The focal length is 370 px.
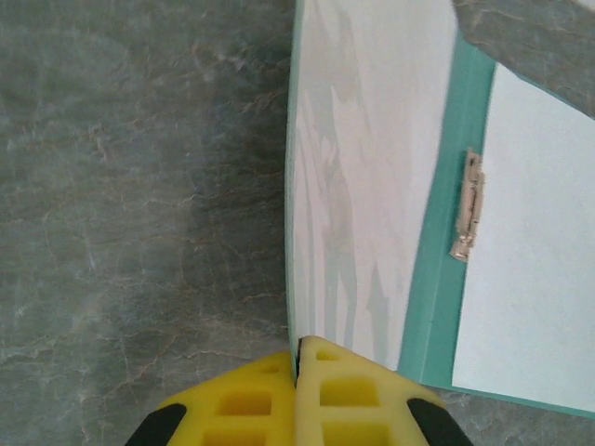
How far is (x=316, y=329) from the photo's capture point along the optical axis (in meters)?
0.247

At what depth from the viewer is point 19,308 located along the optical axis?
0.650 ft

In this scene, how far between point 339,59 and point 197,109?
11.7cm

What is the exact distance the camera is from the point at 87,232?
8.42 inches

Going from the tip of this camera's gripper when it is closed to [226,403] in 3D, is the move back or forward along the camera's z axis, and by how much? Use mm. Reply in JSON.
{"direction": "back", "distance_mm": 23}

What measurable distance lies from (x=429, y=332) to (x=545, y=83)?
29.3 centimetres

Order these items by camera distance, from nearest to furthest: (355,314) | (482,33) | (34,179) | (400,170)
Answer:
(34,179)
(355,314)
(400,170)
(482,33)

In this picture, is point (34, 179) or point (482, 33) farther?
point (482, 33)

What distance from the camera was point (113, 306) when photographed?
214mm

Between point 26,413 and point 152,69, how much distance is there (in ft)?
0.702

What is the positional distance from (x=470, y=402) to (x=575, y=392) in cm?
13.0

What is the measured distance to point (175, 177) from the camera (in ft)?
0.771

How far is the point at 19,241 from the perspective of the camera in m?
0.202

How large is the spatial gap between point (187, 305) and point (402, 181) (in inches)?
7.40

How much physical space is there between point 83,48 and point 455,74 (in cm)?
30.0

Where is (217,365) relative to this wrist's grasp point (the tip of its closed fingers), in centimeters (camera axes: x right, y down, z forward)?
(-4.9, 5.5, 13.7)

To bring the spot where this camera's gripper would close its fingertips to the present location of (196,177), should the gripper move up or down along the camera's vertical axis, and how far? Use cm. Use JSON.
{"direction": "up", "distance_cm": 6.6}

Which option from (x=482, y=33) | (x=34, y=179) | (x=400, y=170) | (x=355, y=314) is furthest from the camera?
(x=482, y=33)

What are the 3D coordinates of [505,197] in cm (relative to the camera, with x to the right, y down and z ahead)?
(19.7, -2.5, 33.7)

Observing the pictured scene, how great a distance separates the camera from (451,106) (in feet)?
1.069

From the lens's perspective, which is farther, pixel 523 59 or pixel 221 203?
pixel 523 59

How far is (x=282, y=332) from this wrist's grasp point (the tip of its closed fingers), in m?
0.160

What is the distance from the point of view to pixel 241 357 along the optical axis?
237 millimetres

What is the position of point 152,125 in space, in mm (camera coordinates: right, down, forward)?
(-90, -63, 234)

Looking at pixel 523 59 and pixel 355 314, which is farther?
pixel 523 59

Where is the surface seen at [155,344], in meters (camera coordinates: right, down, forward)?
(-0.083, 0.073, 0.220)

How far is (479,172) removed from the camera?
0.328m
